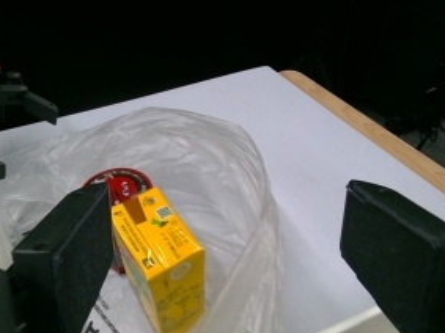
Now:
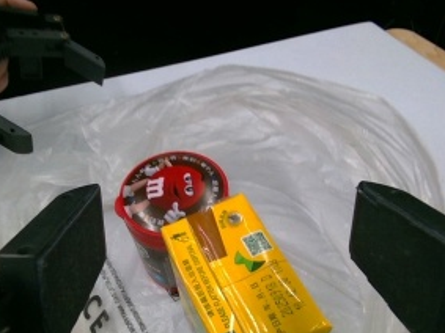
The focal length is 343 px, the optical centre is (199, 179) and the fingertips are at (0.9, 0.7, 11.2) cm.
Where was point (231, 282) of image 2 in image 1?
[149, 233]
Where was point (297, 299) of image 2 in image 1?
[186, 237]
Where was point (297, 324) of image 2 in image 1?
[186, 249]
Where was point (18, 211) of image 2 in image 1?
out of view
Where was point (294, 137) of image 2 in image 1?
[201, 154]
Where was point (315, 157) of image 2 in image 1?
[216, 167]
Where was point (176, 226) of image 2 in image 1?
[116, 208]
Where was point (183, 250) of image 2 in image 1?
[120, 220]
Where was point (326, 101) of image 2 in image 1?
[213, 128]
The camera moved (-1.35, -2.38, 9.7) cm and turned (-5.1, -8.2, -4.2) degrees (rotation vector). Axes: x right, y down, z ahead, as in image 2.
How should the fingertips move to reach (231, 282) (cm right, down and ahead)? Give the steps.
In image 1: (149, 233)
Lens distortion: small
Corrected for the turn = (149, 233) rotated by (5.1, 8.2, 4.2) degrees = (196, 200)
Disparity in y = 200 - 282 = -82 px
Pixels from centre = 200 - 179 = 21 px
Depth = (focal length * move down - pixels from centre * move ahead) / disparity = (343 * (-2.38) - 21 * 9.7) / (-82) = (-816.34 - 203.7) / (-82) = -1020.04 / (-82) = 12.4 cm
Right of the camera = (x - centre x) * depth / focal length = (231 - 199) * 12.4 / 343 = 1.2 cm
Down from the camera = (y - centre y) * depth / focal length = (282 - 179) * 12.4 / 343 = 3.7 cm
Offset = (right, down, depth) - fingertips = (1.2, 3.7, 12.4) - (0.9, 0.7, 11.2) = (0.3, 3.0, 1.2) cm
Is that point where the fingertips would close? no
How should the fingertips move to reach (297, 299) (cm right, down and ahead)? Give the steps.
In image 1: (186, 237)
Lens distortion: small
Corrected for the turn = (186, 237) rotated by (5.1, 8.2, 4.2) degrees = (232, 207)
Disparity in y = 207 - 299 = -92 px
Pixels from centre = 207 - 179 = 28 px
Depth = (focal length * move down - pixels from centre * move ahead) / disparity = (343 * (-2.38) - 28 * 9.7) / (-92) = (-816.34 - 271.6) / (-92) = -1087.94 / (-92) = 11.8 cm
Right of the camera = (x - centre x) * depth / focal length = (297 - 199) * 11.8 / 343 = 3.4 cm
Down from the camera = (y - centre y) * depth / focal length = (299 - 179) * 11.8 / 343 = 4.1 cm
Offset = (right, down, depth) - fingertips = (3.4, 4.1, 11.8) - (0.9, 0.7, 11.2) = (2.5, 3.4, 0.6) cm
Is that point where the fingertips would close? no
